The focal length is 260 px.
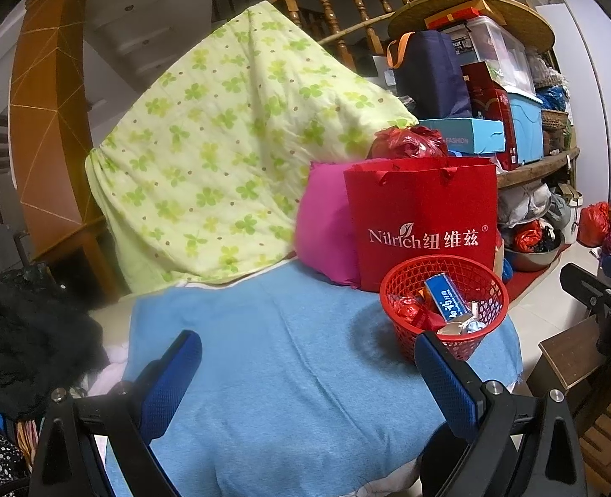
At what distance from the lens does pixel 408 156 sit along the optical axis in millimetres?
613

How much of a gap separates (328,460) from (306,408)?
115 millimetres

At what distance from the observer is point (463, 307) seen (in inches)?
13.98

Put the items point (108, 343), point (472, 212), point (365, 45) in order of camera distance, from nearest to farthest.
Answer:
point (472, 212), point (108, 343), point (365, 45)

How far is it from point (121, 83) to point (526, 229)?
4714 millimetres

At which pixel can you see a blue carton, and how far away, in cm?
(448, 297), 37.7 cm

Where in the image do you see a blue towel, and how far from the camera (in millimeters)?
(286, 383), 460 millimeters

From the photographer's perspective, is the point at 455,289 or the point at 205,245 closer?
the point at 455,289

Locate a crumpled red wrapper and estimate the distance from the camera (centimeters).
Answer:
(410, 309), 42.6 centimeters

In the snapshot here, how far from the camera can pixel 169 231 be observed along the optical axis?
1.044 meters

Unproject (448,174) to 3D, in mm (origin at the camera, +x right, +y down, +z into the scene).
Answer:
(265, -141, 414)

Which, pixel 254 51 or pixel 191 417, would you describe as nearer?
pixel 191 417

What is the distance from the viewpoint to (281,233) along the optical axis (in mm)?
1166

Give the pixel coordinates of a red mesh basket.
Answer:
[488, 284]

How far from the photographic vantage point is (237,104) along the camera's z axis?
1.092 metres

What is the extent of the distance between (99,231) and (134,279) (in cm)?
31.2

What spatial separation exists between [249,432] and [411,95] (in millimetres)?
1084

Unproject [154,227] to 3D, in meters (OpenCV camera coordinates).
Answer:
(-0.677, -0.100, 1.018)

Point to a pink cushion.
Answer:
(324,231)

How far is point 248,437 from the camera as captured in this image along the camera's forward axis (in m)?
0.353

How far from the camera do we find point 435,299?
0.386 m

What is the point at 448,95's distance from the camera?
2.197ft
